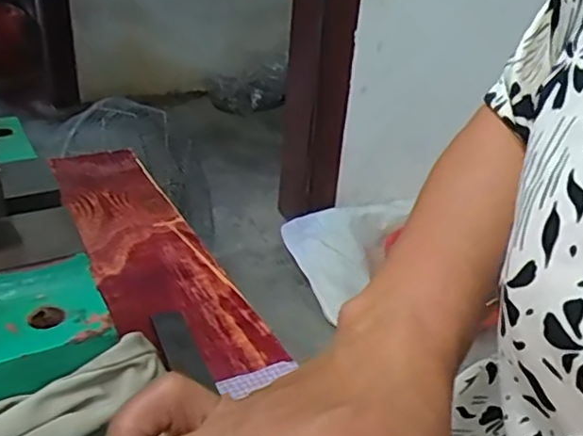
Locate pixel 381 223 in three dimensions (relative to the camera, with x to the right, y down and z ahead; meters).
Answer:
(0.253, 0.016, 1.722)

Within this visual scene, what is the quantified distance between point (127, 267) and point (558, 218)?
0.917ft

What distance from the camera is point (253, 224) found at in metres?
1.85

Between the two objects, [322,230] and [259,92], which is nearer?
[322,230]

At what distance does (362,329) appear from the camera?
0.766 ft

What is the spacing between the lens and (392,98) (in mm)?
1696

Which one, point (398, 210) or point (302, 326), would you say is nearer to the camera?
point (302, 326)

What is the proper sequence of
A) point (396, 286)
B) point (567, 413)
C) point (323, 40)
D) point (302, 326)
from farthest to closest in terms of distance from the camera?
point (323, 40)
point (302, 326)
point (396, 286)
point (567, 413)

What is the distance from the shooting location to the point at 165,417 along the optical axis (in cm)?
19.1

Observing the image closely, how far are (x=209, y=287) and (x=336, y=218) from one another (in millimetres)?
1331

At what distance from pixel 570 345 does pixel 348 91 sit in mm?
1550

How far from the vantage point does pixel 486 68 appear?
178.9cm

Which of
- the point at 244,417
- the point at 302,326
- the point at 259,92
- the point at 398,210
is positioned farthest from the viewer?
the point at 259,92

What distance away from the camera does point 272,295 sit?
155.5 cm

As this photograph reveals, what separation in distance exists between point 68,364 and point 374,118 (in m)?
1.51

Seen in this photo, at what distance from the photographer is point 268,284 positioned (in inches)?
63.07

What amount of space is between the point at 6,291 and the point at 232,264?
1377mm

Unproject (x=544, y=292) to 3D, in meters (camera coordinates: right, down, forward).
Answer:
(0.073, 0.021, 0.177)

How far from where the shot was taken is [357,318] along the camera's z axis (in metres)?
0.24

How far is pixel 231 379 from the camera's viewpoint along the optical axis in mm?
306

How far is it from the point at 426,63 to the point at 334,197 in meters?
0.45

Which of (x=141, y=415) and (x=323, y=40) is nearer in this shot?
(x=141, y=415)

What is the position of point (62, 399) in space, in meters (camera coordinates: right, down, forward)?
(-0.093, 0.074, 0.249)
